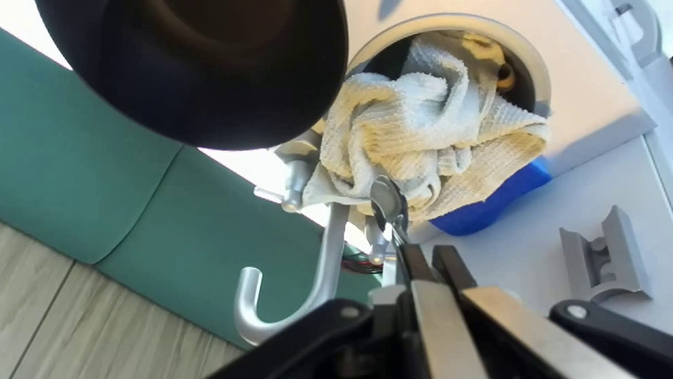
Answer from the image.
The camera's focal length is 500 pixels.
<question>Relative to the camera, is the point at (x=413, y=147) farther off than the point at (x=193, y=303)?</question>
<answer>No.</answer>
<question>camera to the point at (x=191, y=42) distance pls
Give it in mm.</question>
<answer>338 mm.</answer>
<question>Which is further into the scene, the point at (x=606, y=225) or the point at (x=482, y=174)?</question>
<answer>The point at (x=482, y=174).</answer>
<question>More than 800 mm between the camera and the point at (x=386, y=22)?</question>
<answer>No.</answer>
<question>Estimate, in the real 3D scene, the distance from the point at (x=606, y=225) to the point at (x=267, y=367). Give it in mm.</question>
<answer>332 mm.</answer>
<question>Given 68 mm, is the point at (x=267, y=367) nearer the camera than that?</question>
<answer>No.</answer>
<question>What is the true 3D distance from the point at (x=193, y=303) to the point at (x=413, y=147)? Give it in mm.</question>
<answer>1376 mm.</answer>
